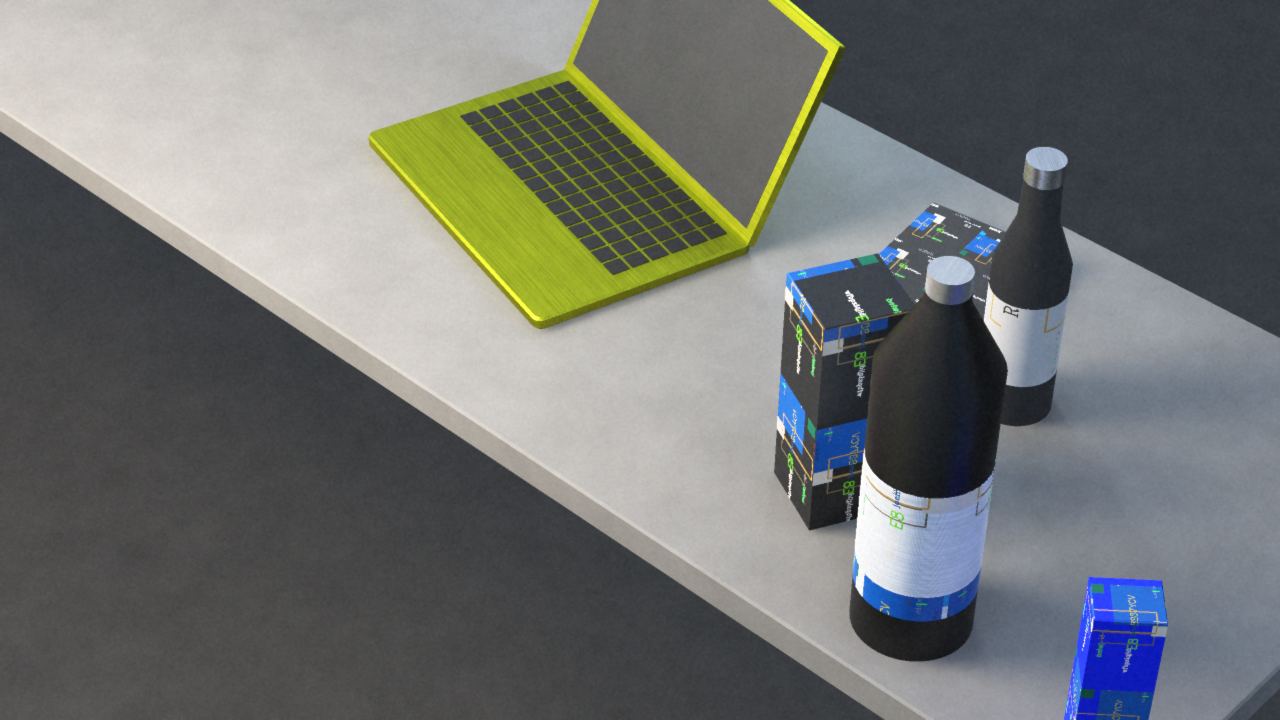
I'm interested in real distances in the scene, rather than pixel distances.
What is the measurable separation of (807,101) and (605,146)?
0.743ft

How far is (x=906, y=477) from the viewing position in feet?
5.567

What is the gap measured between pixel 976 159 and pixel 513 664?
3.541 ft

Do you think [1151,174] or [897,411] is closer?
[897,411]

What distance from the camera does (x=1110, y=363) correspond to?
205.3cm

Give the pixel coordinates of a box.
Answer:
(830, 381)

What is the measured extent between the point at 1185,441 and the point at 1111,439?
0.186ft

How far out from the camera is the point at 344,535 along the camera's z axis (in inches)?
111.78

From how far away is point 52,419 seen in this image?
298.0 centimetres

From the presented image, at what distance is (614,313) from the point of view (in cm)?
209.3

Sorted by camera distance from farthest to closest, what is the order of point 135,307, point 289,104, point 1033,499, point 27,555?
1. point 135,307
2. point 27,555
3. point 289,104
4. point 1033,499

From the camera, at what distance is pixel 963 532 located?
1730 mm

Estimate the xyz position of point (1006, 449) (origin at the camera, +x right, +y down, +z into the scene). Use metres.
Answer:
(0.279, 0.068, 1.973)

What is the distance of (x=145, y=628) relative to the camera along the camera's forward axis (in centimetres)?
272.7

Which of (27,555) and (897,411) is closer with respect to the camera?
(897,411)

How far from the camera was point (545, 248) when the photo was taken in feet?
7.017

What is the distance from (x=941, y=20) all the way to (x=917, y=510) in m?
2.047

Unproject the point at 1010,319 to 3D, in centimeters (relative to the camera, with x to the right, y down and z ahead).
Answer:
(27.7, -3.0, 193.1)
